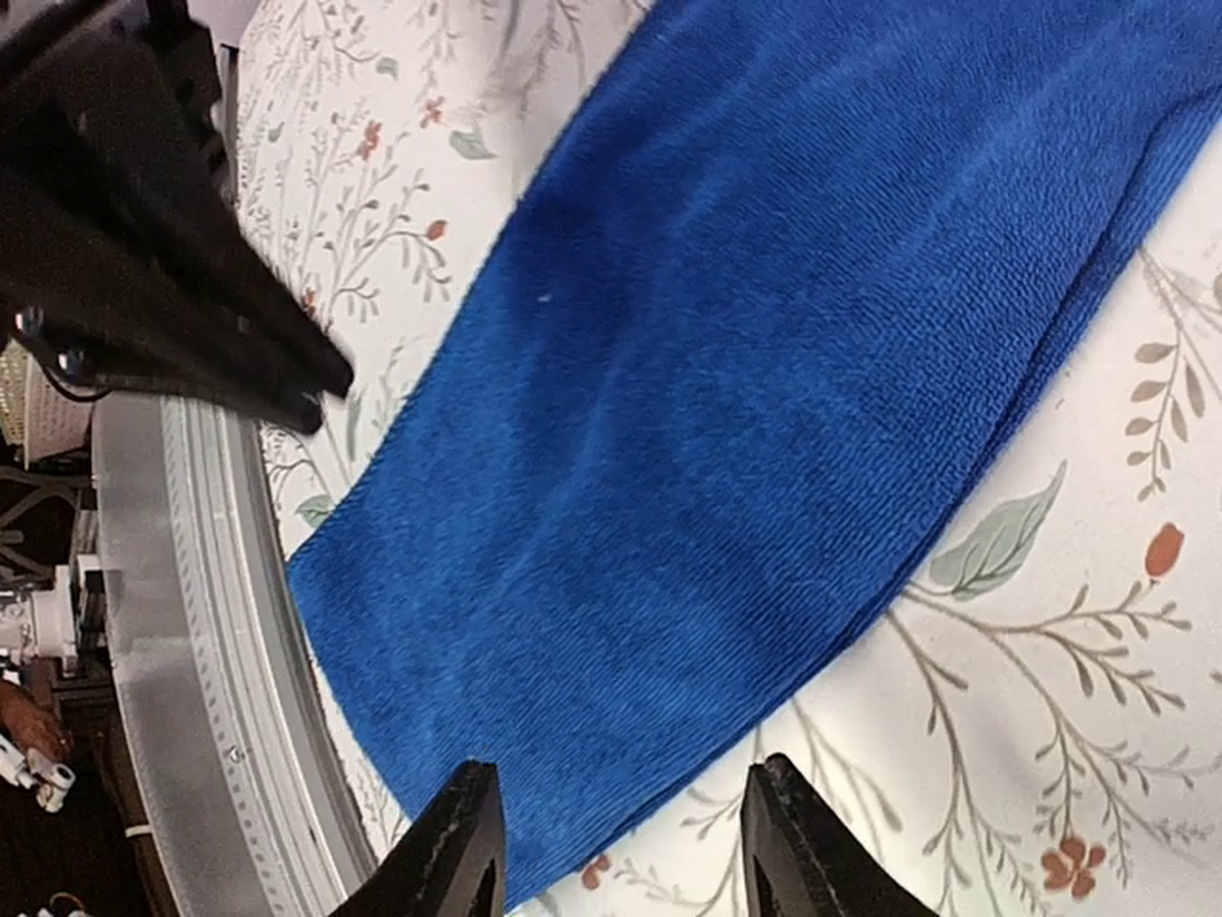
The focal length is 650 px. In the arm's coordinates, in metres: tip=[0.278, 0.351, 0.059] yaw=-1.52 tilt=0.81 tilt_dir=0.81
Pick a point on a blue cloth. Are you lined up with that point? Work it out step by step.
Blue cloth: pixel (812, 247)
Where the gripper would land, going straight down: (729, 725)
Gap right in the picture ≈ 0.023 m
Gap up in the picture ≈ 0.094 m
Picture right, in the arm's axes = (cos(yaw), sin(yaw)) = (cos(-1.52), sin(-1.52)) = (0.051, -0.999)
Picture up, in the arm's axes = (-sin(yaw), cos(yaw)) = (0.999, 0.051)
Move = gap right * picture right + gap up * picture up = 0.023 * (0.051, -0.999) + 0.094 * (0.999, 0.051) = (0.095, -0.018) m
Target = tip + move = (0.278, 0.351) + (0.095, -0.018) = (0.373, 0.333) m
Distance to move = sqrt(0.095^2 + (-0.018)^2) = 0.097 m
Lined up (within 0.02 m)? 0.097 >= 0.02, so no
